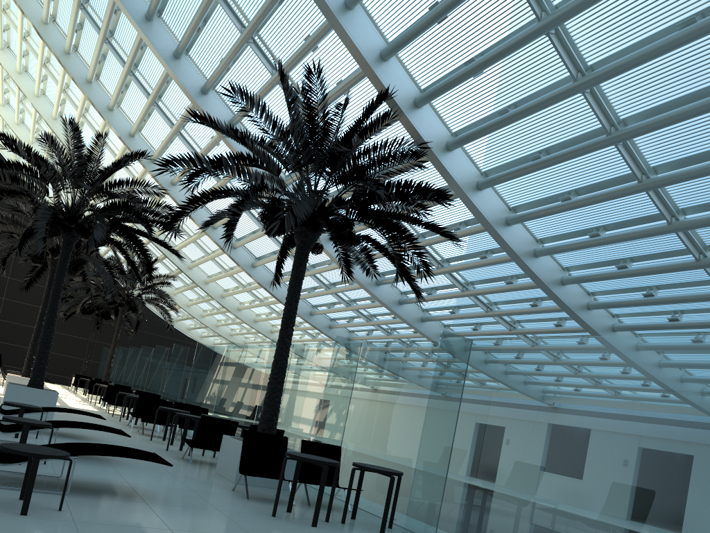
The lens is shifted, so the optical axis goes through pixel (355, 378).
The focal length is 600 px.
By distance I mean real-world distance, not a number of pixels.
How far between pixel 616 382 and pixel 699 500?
136 centimetres

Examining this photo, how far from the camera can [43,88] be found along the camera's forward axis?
23.7 meters

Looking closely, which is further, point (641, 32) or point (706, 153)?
point (641, 32)

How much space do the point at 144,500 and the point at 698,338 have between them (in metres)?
5.75

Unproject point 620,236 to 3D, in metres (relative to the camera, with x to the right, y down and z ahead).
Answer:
(4.63, -2.49, 10.54)

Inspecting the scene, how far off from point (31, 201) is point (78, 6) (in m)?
6.89

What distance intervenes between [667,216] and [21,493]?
9761 mm

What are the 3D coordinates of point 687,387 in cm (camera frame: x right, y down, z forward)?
(291, 7, 528)

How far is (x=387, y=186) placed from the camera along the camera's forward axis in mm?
10467

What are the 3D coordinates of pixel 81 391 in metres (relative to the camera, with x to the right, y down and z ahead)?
(-14.89, 0.65, 32.91)

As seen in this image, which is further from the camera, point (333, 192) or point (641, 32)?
point (641, 32)

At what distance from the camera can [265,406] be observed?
10090 millimetres

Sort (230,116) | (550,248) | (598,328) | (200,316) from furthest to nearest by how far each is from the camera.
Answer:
(200,316)
(230,116)
(598,328)
(550,248)

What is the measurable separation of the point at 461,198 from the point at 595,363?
6309 millimetres

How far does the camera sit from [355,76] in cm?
1107

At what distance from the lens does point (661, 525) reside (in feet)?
17.2

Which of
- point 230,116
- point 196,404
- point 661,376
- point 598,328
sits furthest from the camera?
point 196,404

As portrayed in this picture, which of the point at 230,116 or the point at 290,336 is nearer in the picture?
the point at 290,336

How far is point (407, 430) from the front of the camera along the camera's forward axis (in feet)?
28.5

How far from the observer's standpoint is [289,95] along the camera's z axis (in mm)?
9314

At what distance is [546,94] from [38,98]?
73.0 feet

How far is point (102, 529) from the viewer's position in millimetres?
5056

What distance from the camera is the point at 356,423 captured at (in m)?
9.95
